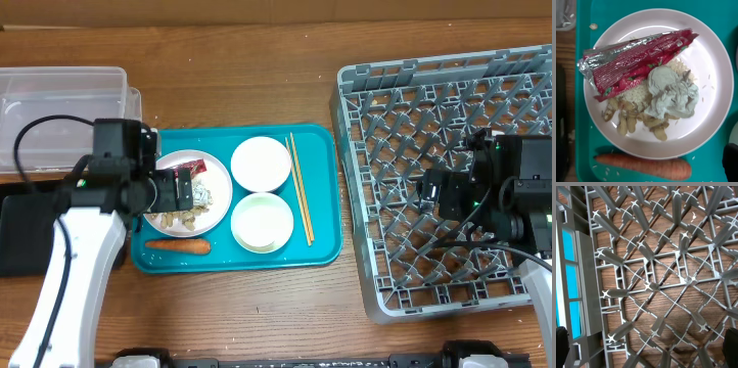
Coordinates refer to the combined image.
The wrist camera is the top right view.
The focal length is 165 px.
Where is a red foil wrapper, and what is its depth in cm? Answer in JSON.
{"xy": [634, 60], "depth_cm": 17.7}
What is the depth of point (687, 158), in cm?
23.3
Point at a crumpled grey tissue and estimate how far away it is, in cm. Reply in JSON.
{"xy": [672, 96], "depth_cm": 16.3}
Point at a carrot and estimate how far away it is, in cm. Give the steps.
Position in the image: (645, 167)
Edge pixels: (602, 163), (690, 170)
Span in the image = sqrt((690 - 602)**2 + (170 - 163)**2) = 88 px
Real span ~ 11.8 cm
Depth = focal length * real span / span in the image = 165 * 11.8 / 88 = 22.1 cm
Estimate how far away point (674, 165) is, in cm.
21.4
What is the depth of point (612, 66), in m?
0.174
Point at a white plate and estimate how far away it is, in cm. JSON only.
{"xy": [711, 76], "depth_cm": 22.1}
